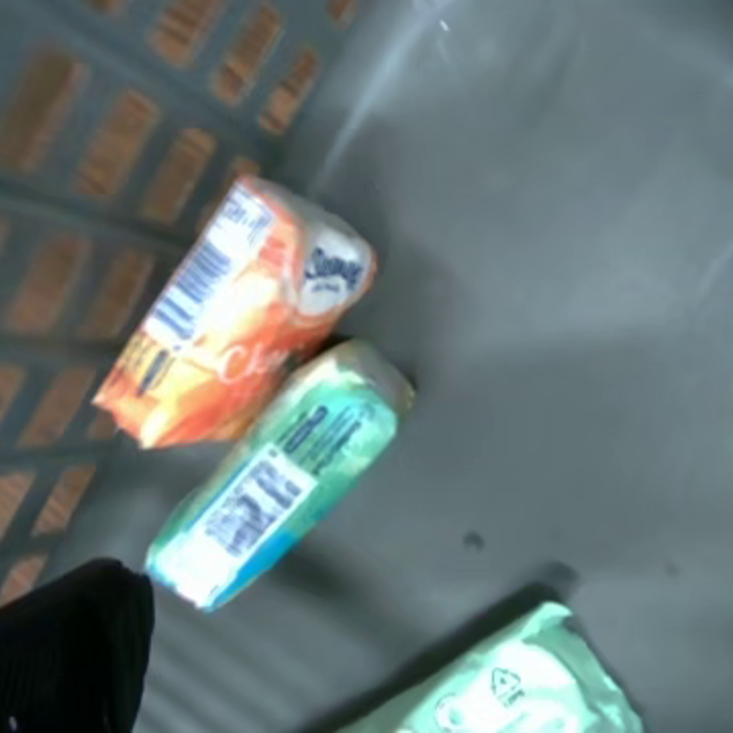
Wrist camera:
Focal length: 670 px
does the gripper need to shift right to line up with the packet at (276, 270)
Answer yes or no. no
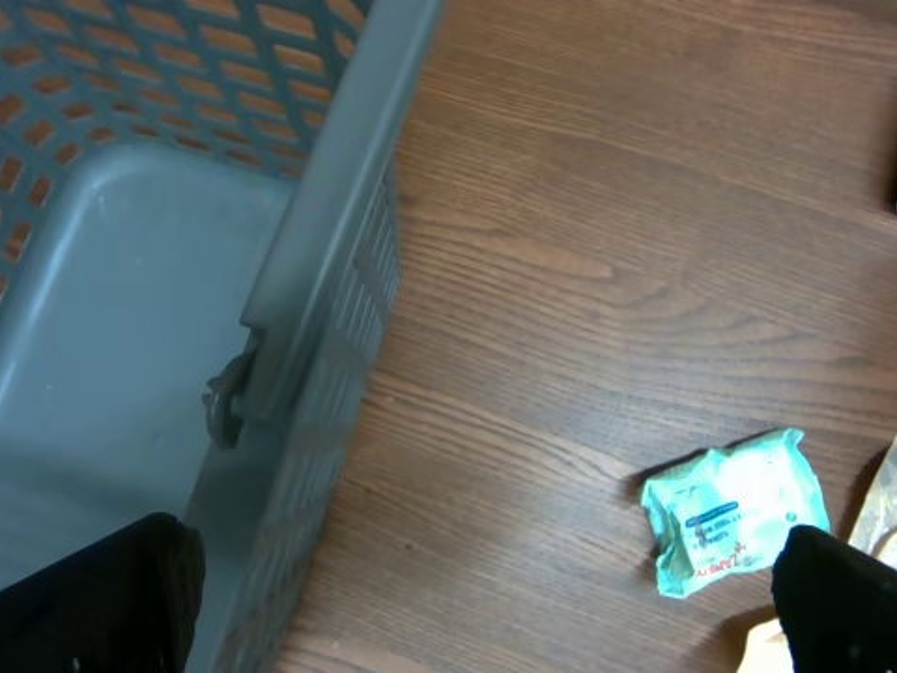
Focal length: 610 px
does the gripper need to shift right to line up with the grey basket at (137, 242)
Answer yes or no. no
